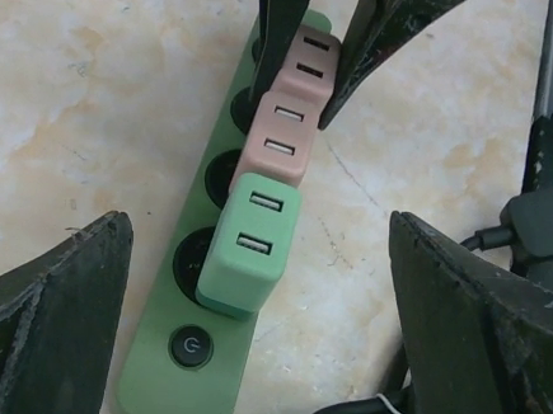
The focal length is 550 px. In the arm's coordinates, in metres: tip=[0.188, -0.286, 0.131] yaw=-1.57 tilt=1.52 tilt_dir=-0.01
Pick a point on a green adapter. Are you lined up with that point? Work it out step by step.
Green adapter: pixel (243, 268)
Where the gripper would land if lowered straight down: (231, 301)
Offset right in the picture ~ 0.002 m
Offset up in the picture ~ 0.006 m
Picture right, in the arm's axes = (cos(yaw), sin(yaw)) = (cos(-1.57), sin(-1.57)) = (0.001, -1.000)
Picture up, in the arm's axes = (-sin(yaw), cos(yaw)) = (1.000, 0.001)
Move = offset right * picture right + offset up * picture up = 0.002 * (0.001, -1.000) + 0.006 * (1.000, 0.001) = (0.006, -0.002) m
Target = tip + move = (0.188, -0.286) + (0.006, -0.002) = (0.194, -0.288) m
Length of the move = sqrt(0.006**2 + (-0.002)**2) = 0.006 m
Lined up (within 0.02 m)? 0.006 < 0.02, so yes
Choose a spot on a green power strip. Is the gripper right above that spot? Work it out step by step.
Green power strip: pixel (176, 396)
Where the gripper would land if lowered straight down: (231, 301)
Offset right in the picture ~ -0.015 m
Offset up in the picture ~ -0.025 m
Picture right, in the arm's axes = (cos(yaw), sin(yaw)) = (cos(-1.57), sin(-1.57)) = (0.001, -1.000)
Picture up, in the arm's axes = (-sin(yaw), cos(yaw)) = (1.000, 0.001)
Move = offset right * picture right + offset up * picture up = -0.015 * (0.001, -1.000) + (-0.025) * (1.000, 0.001) = (-0.025, 0.015) m
Target = tip + move = (0.188, -0.286) + (-0.025, 0.015) = (0.163, -0.271) m
Length of the move = sqrt((-0.025)**2 + 0.015**2) = 0.029 m
Lined up (within 0.02 m)? 0.029 >= 0.02, so no
